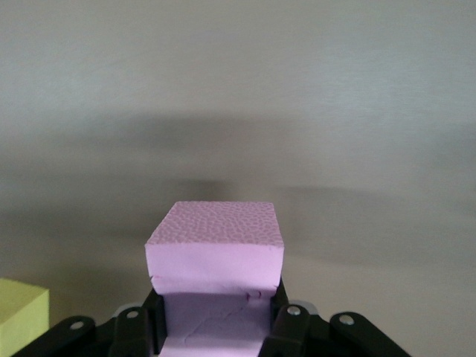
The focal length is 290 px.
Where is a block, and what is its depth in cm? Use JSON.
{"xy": [213, 253], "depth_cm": 11.7}
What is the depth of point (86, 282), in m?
0.316
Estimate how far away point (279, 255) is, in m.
0.118
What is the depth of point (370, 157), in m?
0.246
